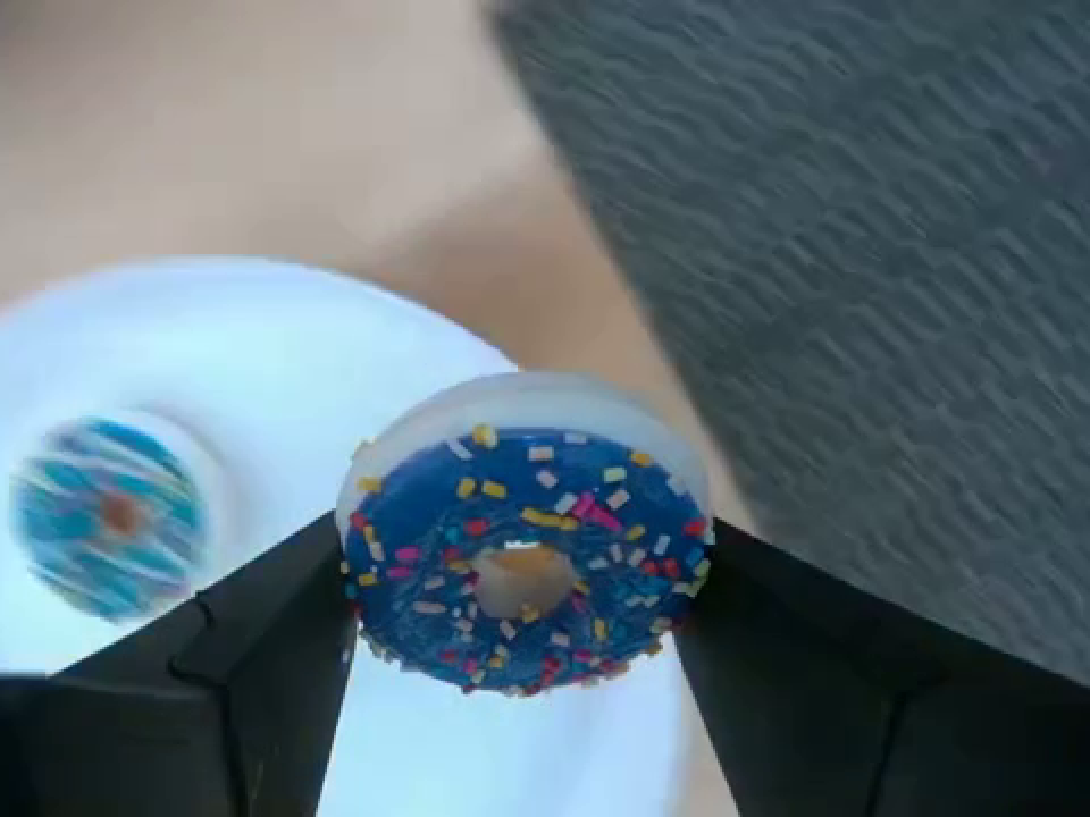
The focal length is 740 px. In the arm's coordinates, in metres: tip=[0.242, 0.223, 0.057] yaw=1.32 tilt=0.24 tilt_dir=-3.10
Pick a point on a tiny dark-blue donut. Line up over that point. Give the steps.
Tiny dark-blue donut: at (527, 563)
Going straight down, the gripper lands at: (518, 544)
Offset right in the picture ≈ 0.000 m
Offset up in the picture ≈ 0.003 m
Picture right, in the arm's axes = (cos(yaw), sin(yaw)) = (cos(1.32), sin(1.32)) = (0.248, 0.969)
Picture up, in the arm's axes = (-sin(yaw), cos(yaw)) = (-0.969, 0.248)
Move = offset right * picture right + offset up * picture up = 0.000 * (0.248, 0.969) + 0.003 * (-0.969, 0.248) = (-0.003, 0.001) m
New position = tip + move = (0.242, 0.223) + (-0.003, 0.001) = (0.239, 0.224) m
Length of the move = sqrt((-0.003)^2 + 0.001^2) = 0.003 m
Lined up to begin with (within 0.02 m)? 0.003 < 0.02, so yes
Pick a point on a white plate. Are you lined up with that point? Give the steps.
White plate: at (264, 361)
Going straight down, the gripper lands at: (518, 544)
Offset right in the picture ≈ -0.051 m
Offset up in the picture ≈ 0.025 m
Picture right, in the arm's axes = (cos(yaw), sin(yaw)) = (cos(1.32), sin(1.32)) = (0.248, 0.969)
Picture up, in the arm's axes = (-sin(yaw), cos(yaw)) = (-0.969, 0.248)
Move = offset right * picture right + offset up * picture up = -0.051 * (0.248, 0.969) + 0.025 * (-0.969, 0.248) = (-0.037, -0.043) m
New position = tip + move = (0.242, 0.223) + (-0.037, -0.043) = (0.205, 0.180) m
Length of the move = sqrt((-0.037)^2 + (-0.043)^2) = 0.057 m
Lined up (within 0.02 m)? 0.057 >= 0.02, so no
